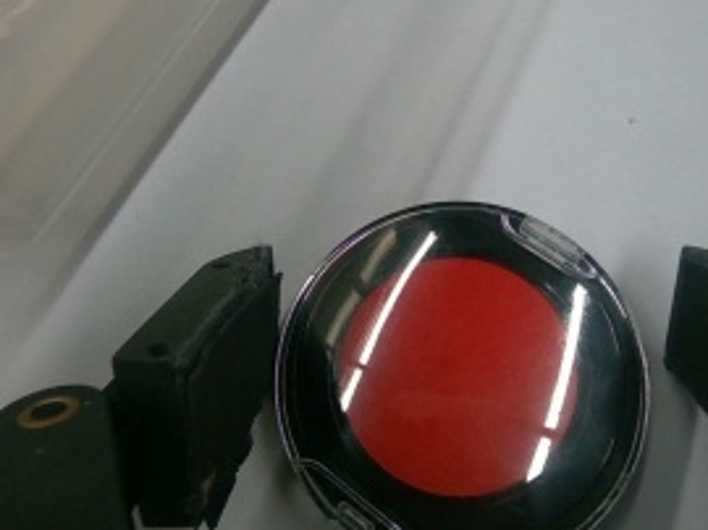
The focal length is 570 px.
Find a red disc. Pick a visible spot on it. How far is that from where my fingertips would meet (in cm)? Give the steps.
Where the fingertips would meet: pixel (473, 284), depth ~ 11.4 cm
Red disc: pixel (454, 371), depth ~ 8.4 cm
Forward = object depth - fingertip depth = 8.4 - 11.4 = -3.0 cm
Right of the fingertips ~ -0.5 cm
Down from the fingertips ~ 1.1 cm
Total distance = sqrt(forward**2 + right**2 + down**2) = sqrt((-3.0)**2 + (-0.5)**2 + 1.1**2) = 3.2 cm
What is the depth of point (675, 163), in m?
0.124
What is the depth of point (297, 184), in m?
0.122
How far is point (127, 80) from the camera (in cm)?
13.4
